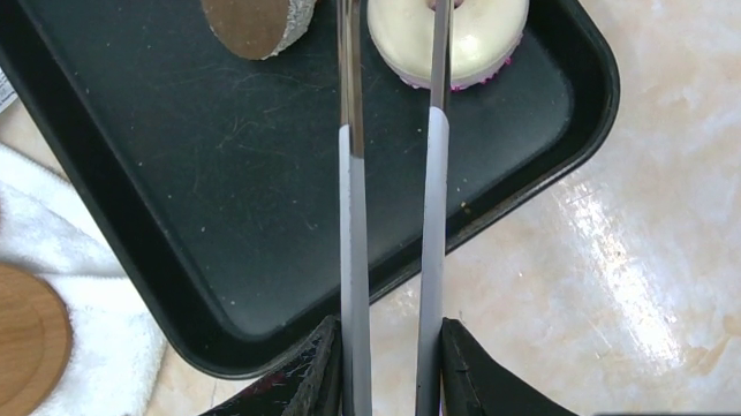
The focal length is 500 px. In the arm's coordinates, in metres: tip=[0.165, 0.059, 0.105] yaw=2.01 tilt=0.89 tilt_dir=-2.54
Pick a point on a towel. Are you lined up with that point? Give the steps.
Towel: at (50, 241)
Spot straight below the gripper: (439, 303)
Offset right in the image: about -0.206 m
Offset up in the image: about 0.029 m
Image right, in the arm's axes = (cos(yaw), sin(yaw)) = (cos(2.01), sin(2.01)) = (-0.425, 0.905)
Image up, in the arm's axes = (-sin(yaw), cos(yaw)) = (-0.905, -0.425)
Move = offset right * image right + offset up * image up = -0.206 * (-0.425, 0.905) + 0.029 * (-0.905, -0.425) = (0.061, -0.199) m
New position = tip + move = (0.165, 0.059) + (0.061, -0.199) = (0.226, -0.140) m
Distance to move = sqrt(0.061^2 + (-0.199)^2) = 0.208 m
Lined up (within 0.02 m)? 0.208 >= 0.02, so no
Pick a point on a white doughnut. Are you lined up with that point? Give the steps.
White doughnut: at (399, 20)
Spot straight below the gripper: (439, 303)
Offset right in the image: about -0.014 m
Offset up in the image: about 0.124 m
Image right, in the arm's axes = (cos(yaw), sin(yaw)) = (cos(2.01), sin(2.01)) = (-0.425, 0.905)
Image up, in the arm's axes = (-sin(yaw), cos(yaw)) = (-0.905, -0.425)
Move = offset right * image right + offset up * image up = -0.014 * (-0.425, 0.905) + 0.124 * (-0.905, -0.425) = (-0.106, -0.065) m
New position = tip + move = (0.165, 0.059) + (-0.106, -0.065) = (0.059, -0.006) m
Distance to move = sqrt((-0.106)^2 + (-0.065)^2) = 0.124 m
Lined up (within 0.02 m)? 0.124 >= 0.02, so no
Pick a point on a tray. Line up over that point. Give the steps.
Tray: at (189, 131)
Spot straight below the gripper: (439, 303)
Offset right in the image: about -0.132 m
Offset up in the image: about 0.088 m
Image right, in the arm's axes = (cos(yaw), sin(yaw)) = (cos(2.01), sin(2.01)) = (-0.425, 0.905)
Image up, in the arm's axes = (-sin(yaw), cos(yaw)) = (-0.905, -0.425)
Move = offset right * image right + offset up * image up = -0.132 * (-0.425, 0.905) + 0.088 * (-0.905, -0.425) = (-0.024, -0.157) m
New position = tip + move = (0.165, 0.059) + (-0.024, -0.157) = (0.141, -0.098) m
Distance to move = sqrt((-0.024)^2 + (-0.157)^2) = 0.159 m
Lined up before the move (within 0.02 m)? 0.159 >= 0.02, so no
